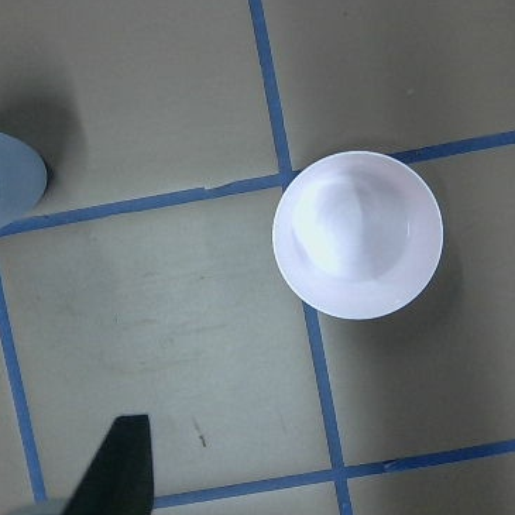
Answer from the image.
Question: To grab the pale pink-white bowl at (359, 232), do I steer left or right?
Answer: right

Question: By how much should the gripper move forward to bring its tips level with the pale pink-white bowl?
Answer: 13.5 inches

